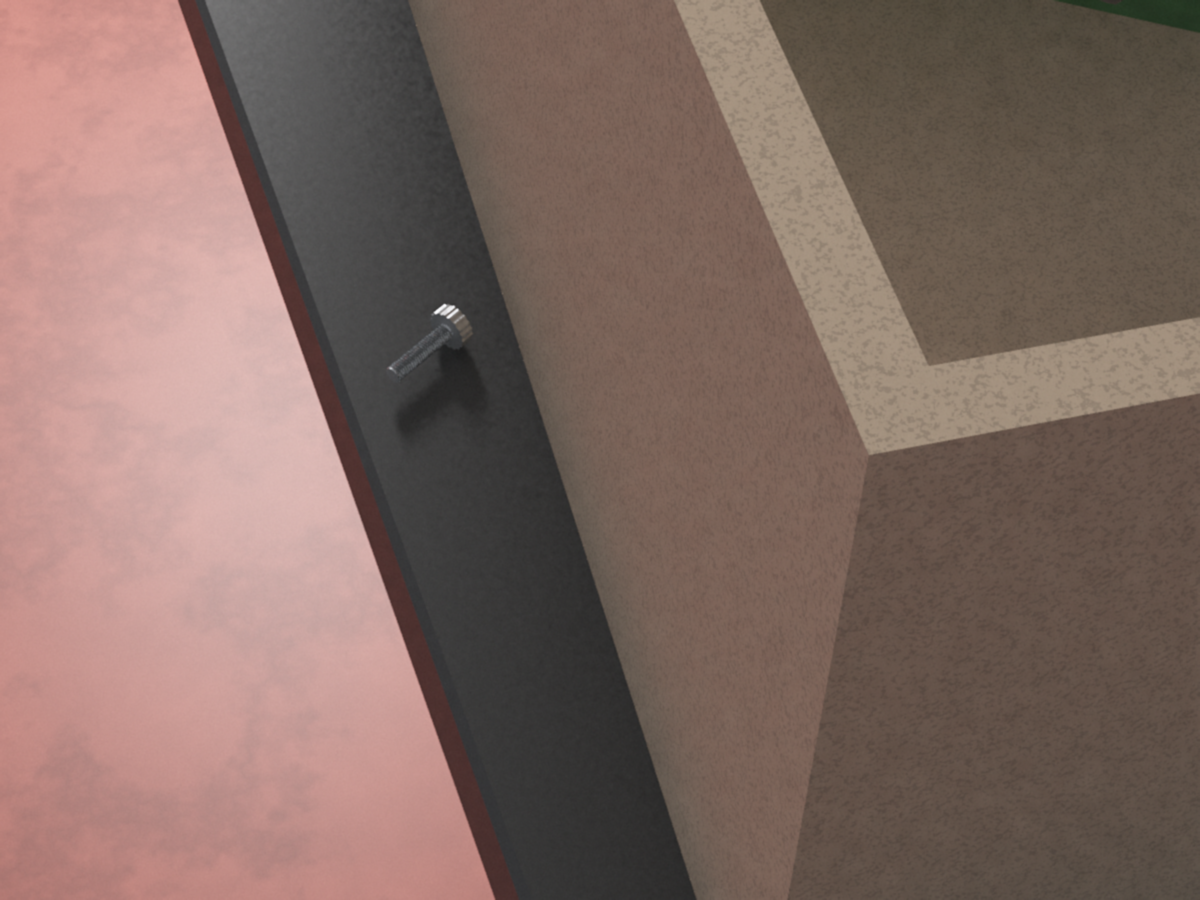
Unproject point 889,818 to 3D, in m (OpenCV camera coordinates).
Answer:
(0.043, 0.055, 0.353)

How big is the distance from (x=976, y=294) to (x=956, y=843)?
0.634 feet

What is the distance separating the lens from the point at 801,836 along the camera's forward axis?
13.78 inches

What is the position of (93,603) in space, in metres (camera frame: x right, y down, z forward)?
(-0.320, 0.097, 1.505)

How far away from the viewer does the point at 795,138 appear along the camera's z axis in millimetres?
317

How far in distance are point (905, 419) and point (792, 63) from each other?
30.6cm

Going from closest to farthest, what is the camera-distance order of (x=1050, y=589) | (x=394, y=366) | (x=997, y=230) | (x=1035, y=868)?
(x=1050, y=589)
(x=1035, y=868)
(x=394, y=366)
(x=997, y=230)

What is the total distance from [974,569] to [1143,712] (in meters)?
0.056

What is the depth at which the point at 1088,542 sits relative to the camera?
309 mm

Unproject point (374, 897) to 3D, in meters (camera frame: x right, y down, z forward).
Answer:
(-0.130, 0.259, 1.378)

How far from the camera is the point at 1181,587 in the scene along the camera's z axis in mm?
324

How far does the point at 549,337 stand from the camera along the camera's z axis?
1.578ft

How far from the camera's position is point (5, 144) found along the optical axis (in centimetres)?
176.9

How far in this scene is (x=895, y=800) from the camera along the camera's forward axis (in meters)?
0.349

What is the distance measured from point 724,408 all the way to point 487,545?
0.146 metres

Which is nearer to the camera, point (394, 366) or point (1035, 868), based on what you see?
point (1035, 868)

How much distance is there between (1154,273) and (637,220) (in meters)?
0.194

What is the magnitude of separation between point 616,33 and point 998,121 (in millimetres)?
215

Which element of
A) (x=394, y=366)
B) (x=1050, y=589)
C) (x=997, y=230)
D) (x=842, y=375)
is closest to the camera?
(x=842, y=375)

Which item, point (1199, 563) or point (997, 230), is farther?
point (997, 230)

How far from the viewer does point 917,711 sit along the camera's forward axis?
331 mm

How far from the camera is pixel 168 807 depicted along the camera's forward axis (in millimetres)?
1412

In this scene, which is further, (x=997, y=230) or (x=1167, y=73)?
(x=1167, y=73)
